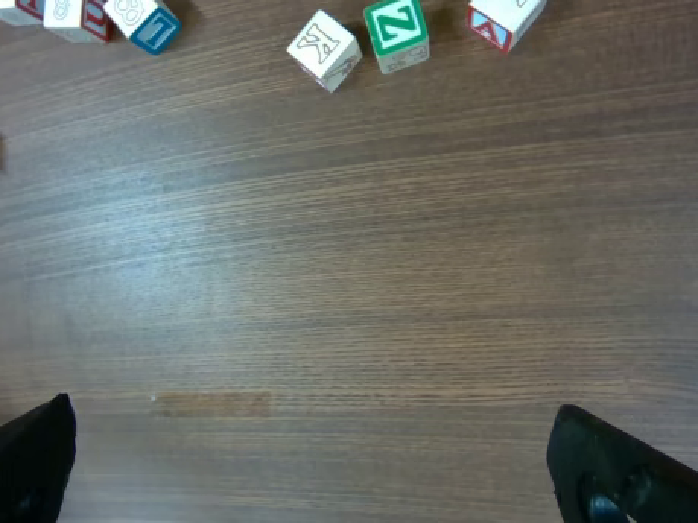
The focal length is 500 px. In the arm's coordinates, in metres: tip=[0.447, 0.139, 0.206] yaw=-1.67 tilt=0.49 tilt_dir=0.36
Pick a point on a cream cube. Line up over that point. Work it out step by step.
Cream cube: at (324, 49)
Spot straight below the gripper: (392, 308)
Offset right in the picture ≈ -0.037 m
Offset up in the picture ≈ 0.149 m
Picture right, in the arm's axes = (cos(yaw), sin(yaw)) = (cos(-1.67), sin(-1.67)) = (-0.099, -0.995)
Picture up, in the arm's axes = (-sin(yaw), cos(yaw)) = (0.995, -0.099)
Move = offset right × picture right + offset up × picture up = -0.037 × (-0.099, -0.995) + 0.149 × (0.995, -0.099) = (0.152, 0.022) m
Target = tip + move = (0.447, 0.139) + (0.152, 0.022) = (0.599, 0.161) m
Length of the move = √(0.152² + 0.022²) = 0.154 m
Already lined up (within 0.02 m)? 0.154 ≥ 0.02, so no
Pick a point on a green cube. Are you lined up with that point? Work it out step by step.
Green cube: at (396, 15)
Spot straight below the gripper: (392, 308)
Offset right in the picture ≈ 0.004 m
Offset up in the picture ≈ 0.164 m
Picture right, in the arm's axes = (cos(yaw), sin(yaw)) = (cos(-1.67), sin(-1.67)) = (-0.099, -0.995)
Picture up, in the arm's axes = (-sin(yaw), cos(yaw)) = (0.995, -0.099)
Move = offset right × picture right + offset up × picture up = 0.004 × (-0.099, -0.995) + 0.164 × (0.995, -0.099) = (0.163, -0.020) m
Target = tip + move = (0.447, 0.139) + (0.163, -0.020) = (0.610, 0.119) m
Length of the move = √(0.163² + (-0.020)²) = 0.164 m
Lined up (within 0.02 m)? 0.164 ≥ 0.02, so no
